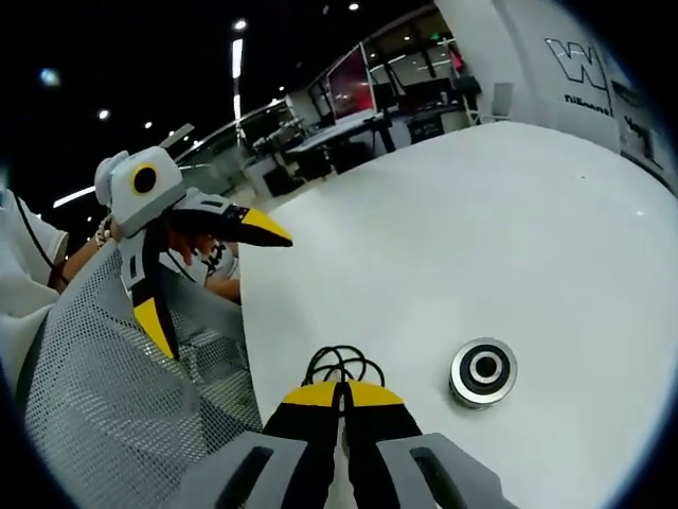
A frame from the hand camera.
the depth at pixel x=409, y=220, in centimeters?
26.9 centimeters.
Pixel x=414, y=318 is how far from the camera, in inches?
6.4 inches.
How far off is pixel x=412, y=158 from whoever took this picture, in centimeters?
46.7 centimeters.
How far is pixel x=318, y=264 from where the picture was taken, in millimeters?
264 millimeters.
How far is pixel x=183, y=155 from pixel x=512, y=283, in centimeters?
603.7 centimeters.
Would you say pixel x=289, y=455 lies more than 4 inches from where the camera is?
No.
